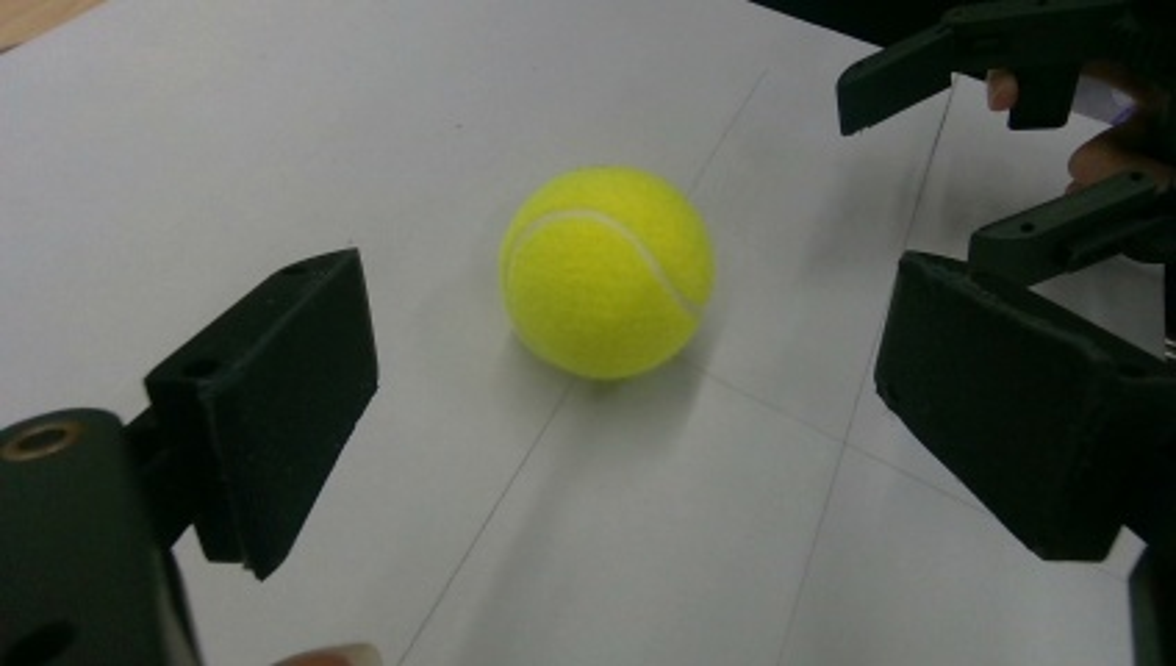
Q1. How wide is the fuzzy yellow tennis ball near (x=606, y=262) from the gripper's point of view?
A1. around 6.3 cm

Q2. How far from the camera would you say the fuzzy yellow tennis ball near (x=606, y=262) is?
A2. around 16.4 cm

